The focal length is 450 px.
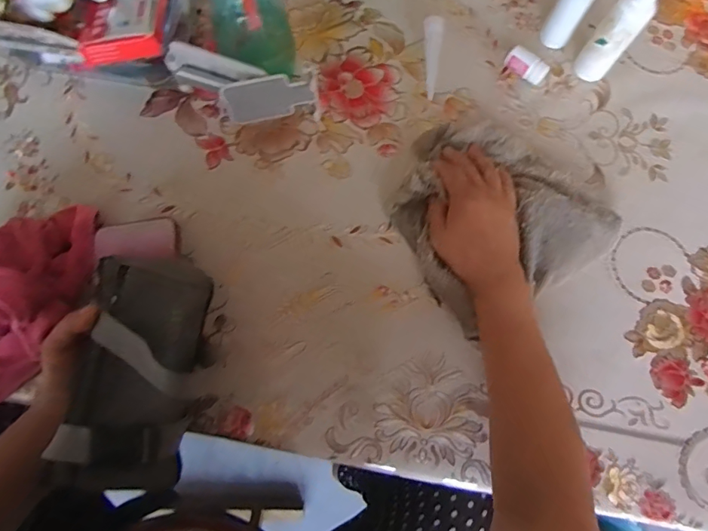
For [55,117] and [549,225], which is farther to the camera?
[55,117]

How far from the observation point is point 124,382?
1.168 ft

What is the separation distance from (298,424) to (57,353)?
21.3cm

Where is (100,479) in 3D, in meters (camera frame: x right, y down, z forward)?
(-0.195, 0.165, 0.349)

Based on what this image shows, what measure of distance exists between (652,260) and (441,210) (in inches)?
9.26

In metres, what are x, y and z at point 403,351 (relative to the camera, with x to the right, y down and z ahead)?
(0.049, 0.085, 0.439)

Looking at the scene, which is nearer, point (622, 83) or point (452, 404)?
point (452, 404)

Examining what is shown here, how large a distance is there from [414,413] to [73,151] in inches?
17.67

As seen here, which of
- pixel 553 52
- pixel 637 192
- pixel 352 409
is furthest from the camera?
pixel 553 52

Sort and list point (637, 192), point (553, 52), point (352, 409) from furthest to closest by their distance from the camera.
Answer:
point (553, 52) > point (637, 192) > point (352, 409)

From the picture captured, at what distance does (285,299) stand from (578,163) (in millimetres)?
353

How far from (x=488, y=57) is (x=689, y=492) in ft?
1.63

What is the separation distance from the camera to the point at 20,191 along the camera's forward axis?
0.48 metres

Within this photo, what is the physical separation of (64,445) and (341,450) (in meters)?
0.22

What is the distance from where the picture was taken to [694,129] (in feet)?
1.67

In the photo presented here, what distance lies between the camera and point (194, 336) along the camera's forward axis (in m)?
0.37

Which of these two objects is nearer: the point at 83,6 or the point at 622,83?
the point at 83,6

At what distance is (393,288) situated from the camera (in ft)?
1.50

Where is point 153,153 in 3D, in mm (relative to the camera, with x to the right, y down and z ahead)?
(-216, -121, 488)

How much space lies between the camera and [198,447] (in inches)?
33.19

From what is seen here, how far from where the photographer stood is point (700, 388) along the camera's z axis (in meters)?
0.43

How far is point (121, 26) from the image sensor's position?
1.423ft

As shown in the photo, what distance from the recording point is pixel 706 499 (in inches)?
16.03
